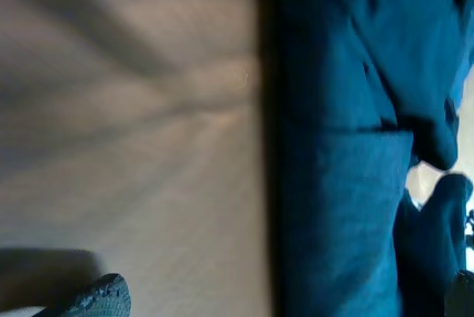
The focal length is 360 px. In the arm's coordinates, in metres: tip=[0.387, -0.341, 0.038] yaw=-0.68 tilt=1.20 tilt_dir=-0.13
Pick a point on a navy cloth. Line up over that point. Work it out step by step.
Navy cloth: at (381, 27)
Going straight down, the gripper lands at: (155, 270)
Gap right in the picture ≈ 0.072 m
Gap up in the picture ≈ 0.098 m
Picture right, in the arm's axes = (cos(yaw), sin(yaw)) = (cos(-0.68), sin(-0.68)) = (0.778, -0.629)
Picture up, in the arm's axes = (-sin(yaw), cos(yaw)) = (0.629, 0.778)
Move = gap right × picture right + gap up × picture up = 0.072 × (0.778, -0.629) + 0.098 × (0.629, 0.778) = (0.118, 0.031) m
New position = tip + move = (0.387, -0.341) + (0.118, 0.031) = (0.505, -0.310) m
Length of the move = √(0.118² + 0.031²) = 0.122 m
Lined up already (within 0.02 m)? 0.122 ≥ 0.02, so no
